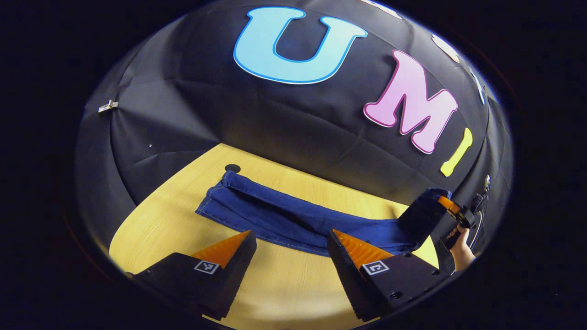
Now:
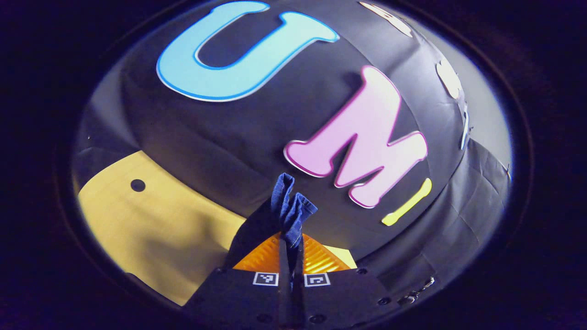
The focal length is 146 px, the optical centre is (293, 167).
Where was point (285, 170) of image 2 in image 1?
[365, 125]
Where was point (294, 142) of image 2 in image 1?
[368, 104]
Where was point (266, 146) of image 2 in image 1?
[350, 109]
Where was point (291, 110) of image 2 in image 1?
[360, 83]
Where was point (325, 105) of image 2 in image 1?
[380, 77]
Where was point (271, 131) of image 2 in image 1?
[350, 99]
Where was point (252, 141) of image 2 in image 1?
[339, 107]
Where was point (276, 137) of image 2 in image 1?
[355, 102]
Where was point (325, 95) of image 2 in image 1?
[377, 71]
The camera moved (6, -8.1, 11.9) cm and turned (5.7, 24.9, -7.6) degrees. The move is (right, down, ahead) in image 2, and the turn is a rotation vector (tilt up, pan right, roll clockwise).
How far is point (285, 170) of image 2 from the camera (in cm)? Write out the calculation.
In image 1: (365, 125)
Lens distortion: too large to triangulate
Depth by eye ≈ 31.3 cm
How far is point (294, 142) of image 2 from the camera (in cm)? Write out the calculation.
In image 1: (368, 104)
Lens distortion: too large to triangulate
Depth by eye ≈ 27.8 cm
